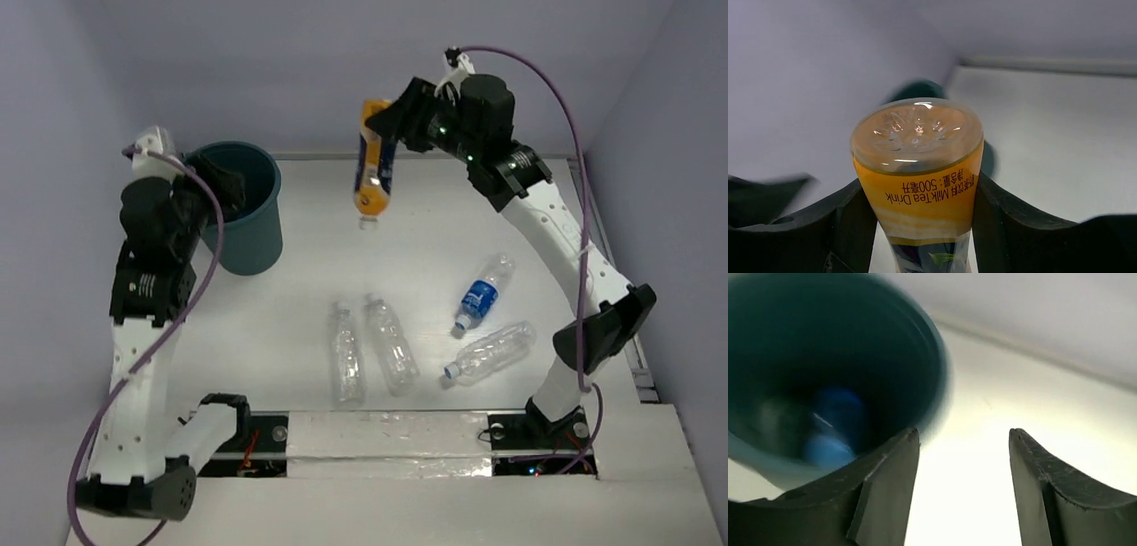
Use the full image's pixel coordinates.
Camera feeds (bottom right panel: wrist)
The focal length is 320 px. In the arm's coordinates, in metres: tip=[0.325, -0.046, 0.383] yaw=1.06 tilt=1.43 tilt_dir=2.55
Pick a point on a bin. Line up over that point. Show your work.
Bin: pixel (817, 352)
Spot straight below the gripper: (847, 532)
Gap right in the picture ≈ -0.089 m
Gap up in the picture ≈ 0.199 m
Picture right, in the arm's axes = (cos(yaw), sin(yaw)) = (cos(1.06), sin(1.06)) = (0.489, 0.872)
Picture up, in the arm's axes = (-sin(yaw), cos(yaw)) = (-0.872, 0.489)
Move = gap right * picture right + gap up * picture up = -0.089 * (0.489, 0.872) + 0.199 * (-0.872, 0.489) = (-0.217, 0.020) m
Goal = tip + move = (0.325, -0.046) + (-0.217, 0.020) = (0.108, -0.026) m
Length of the move = sqrt((-0.217)^2 + 0.020^2) = 0.218 m
Lined up already (within 0.02 m)? 0.218 >= 0.02, so no
